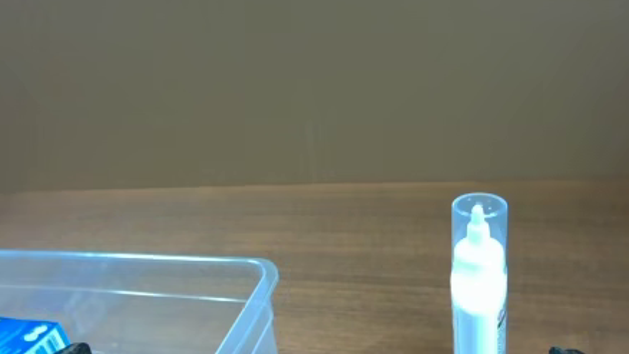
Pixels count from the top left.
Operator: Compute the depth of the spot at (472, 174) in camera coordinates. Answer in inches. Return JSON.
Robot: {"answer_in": 23.9}
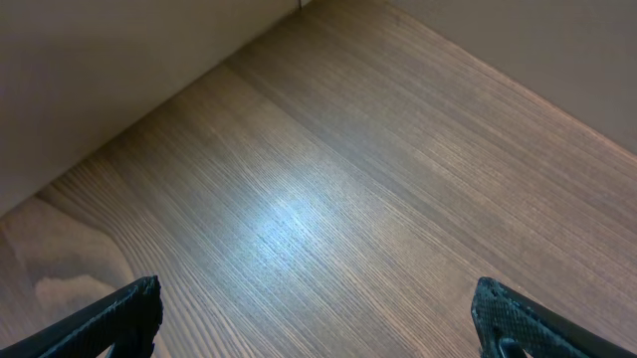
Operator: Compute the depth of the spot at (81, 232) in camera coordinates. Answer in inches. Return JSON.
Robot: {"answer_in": 16.5}
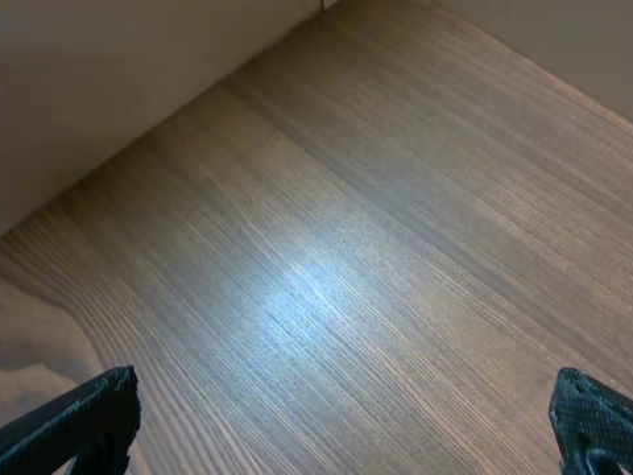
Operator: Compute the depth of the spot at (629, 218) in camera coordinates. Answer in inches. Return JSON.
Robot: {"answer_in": 15.9}
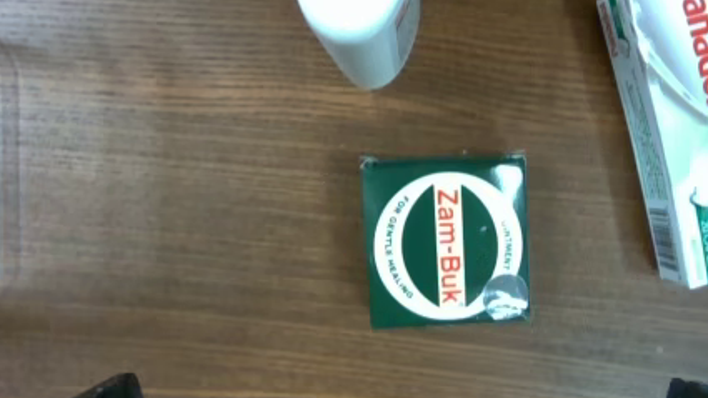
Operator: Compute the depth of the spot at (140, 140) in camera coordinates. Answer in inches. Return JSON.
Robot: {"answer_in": 9.2}
